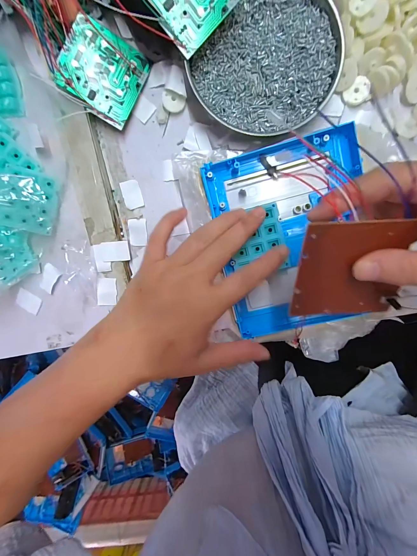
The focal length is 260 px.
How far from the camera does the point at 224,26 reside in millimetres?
233

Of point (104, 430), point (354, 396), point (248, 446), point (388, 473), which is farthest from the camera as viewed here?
point (104, 430)

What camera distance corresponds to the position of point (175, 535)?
19.0 centimetres

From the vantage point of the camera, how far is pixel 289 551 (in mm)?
151

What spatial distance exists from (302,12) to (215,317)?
11.01 inches

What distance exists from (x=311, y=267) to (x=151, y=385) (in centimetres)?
57.7

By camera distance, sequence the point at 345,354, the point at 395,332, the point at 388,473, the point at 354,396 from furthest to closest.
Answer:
the point at 345,354, the point at 395,332, the point at 354,396, the point at 388,473

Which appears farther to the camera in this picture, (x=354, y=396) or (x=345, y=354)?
(x=345, y=354)

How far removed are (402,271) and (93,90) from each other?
0.30 meters

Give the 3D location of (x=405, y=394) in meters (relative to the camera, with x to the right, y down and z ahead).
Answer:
(0.245, 0.144, 0.318)

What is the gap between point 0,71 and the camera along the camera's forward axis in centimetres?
24.7

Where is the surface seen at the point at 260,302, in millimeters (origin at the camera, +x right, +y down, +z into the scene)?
(51, 24, 250)

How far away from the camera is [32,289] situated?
0.29 meters

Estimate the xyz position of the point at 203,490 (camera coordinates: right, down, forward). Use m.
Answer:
(-0.004, 0.166, 0.199)

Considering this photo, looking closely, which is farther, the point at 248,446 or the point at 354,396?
the point at 354,396

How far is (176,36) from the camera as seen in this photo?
0.697 ft

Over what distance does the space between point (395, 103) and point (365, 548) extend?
1.118ft

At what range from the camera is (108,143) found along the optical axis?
0.882ft

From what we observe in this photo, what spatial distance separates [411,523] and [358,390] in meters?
0.17

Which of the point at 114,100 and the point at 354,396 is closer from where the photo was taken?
the point at 114,100

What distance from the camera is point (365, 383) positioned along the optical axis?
0.991ft

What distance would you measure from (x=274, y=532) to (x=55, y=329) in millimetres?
271

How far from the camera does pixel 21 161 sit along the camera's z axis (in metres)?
0.26
